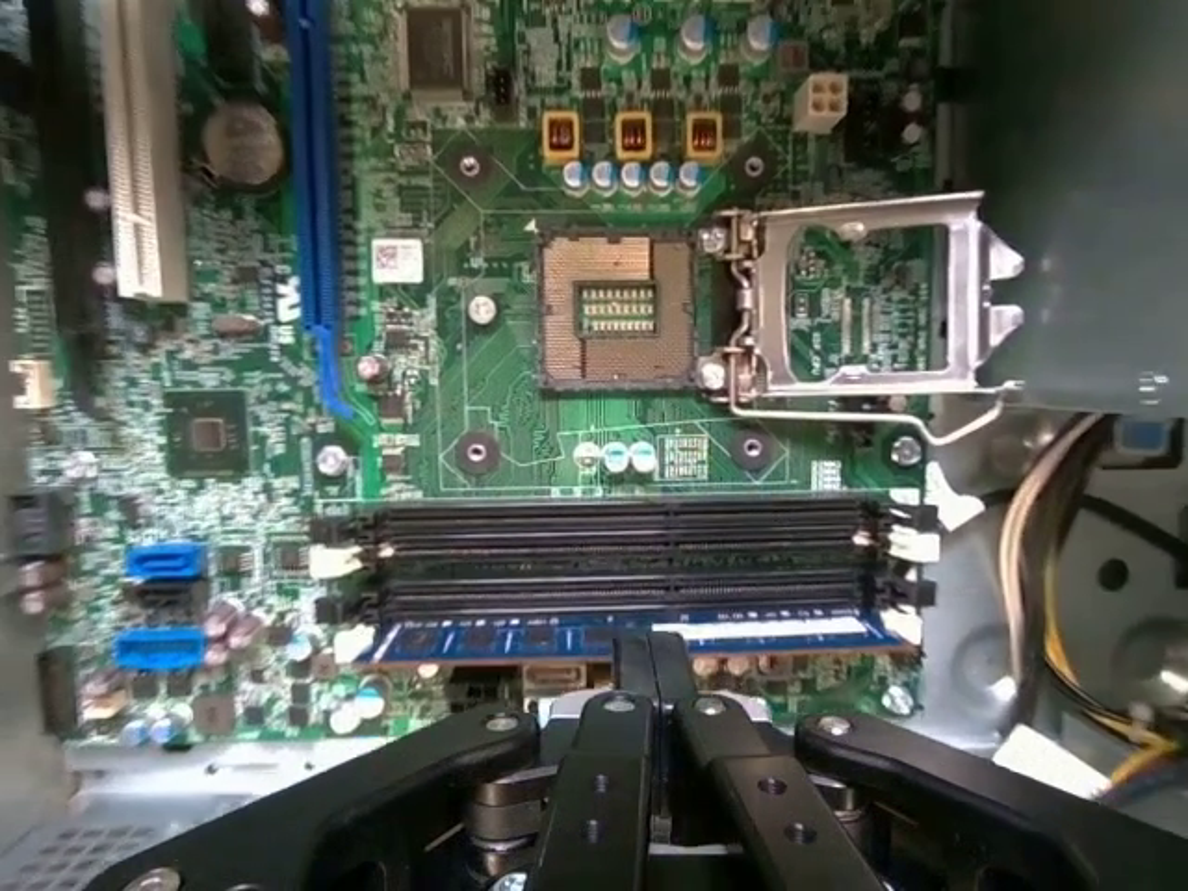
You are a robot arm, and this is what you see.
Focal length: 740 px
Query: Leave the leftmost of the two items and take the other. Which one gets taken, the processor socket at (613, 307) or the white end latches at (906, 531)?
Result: The white end latches
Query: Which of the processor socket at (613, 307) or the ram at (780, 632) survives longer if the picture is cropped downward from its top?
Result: The ram
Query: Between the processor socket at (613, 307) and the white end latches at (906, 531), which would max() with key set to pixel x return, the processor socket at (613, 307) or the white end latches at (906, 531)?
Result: The white end latches
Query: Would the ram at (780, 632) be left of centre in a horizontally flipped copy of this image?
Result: Yes
